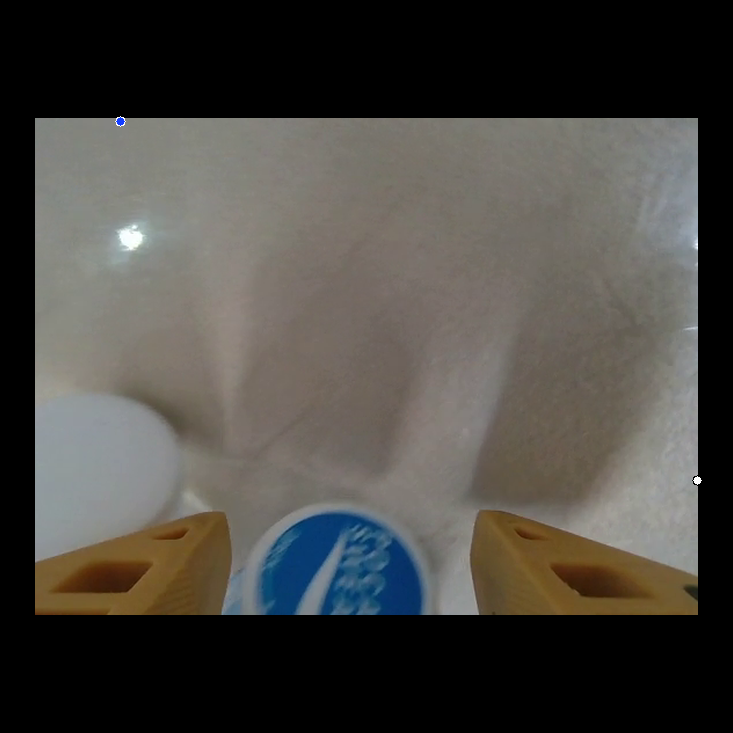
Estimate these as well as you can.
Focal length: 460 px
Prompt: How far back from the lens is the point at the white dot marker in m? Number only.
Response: 0.080

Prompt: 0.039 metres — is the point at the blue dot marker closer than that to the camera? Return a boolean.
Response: false

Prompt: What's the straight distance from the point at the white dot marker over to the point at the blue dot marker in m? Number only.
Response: 0.110

